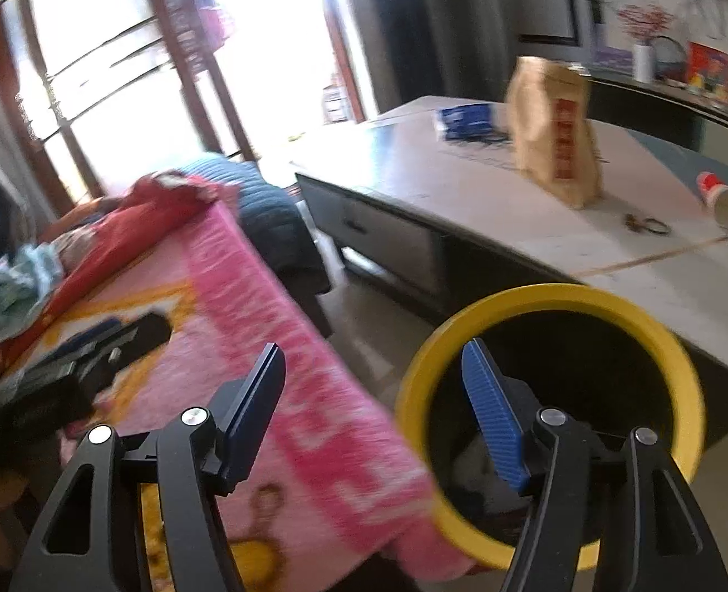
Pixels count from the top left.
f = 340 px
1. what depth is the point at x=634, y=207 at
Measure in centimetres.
It's roughly 46.9 centimetres from the lens.
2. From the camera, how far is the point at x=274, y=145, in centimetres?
Around 257.9 centimetres.
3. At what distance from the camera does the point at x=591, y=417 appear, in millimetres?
The camera is 343 millimetres from the point at x=591, y=417.
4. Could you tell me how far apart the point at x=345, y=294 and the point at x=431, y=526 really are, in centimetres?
My estimate is 99.3 centimetres.
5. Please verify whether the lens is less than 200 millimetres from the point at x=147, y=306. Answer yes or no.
No
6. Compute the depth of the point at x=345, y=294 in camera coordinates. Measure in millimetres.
Close to 1167 millimetres.
